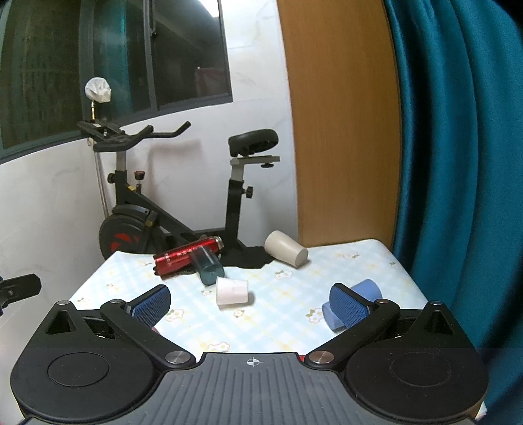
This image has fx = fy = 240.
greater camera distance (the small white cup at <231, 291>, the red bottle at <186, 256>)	The red bottle
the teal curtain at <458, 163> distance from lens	42.0 cm
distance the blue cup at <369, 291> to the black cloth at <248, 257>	37.5 cm
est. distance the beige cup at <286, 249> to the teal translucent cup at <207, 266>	20.8 cm
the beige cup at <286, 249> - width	6.7 cm
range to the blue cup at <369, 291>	39.6 cm
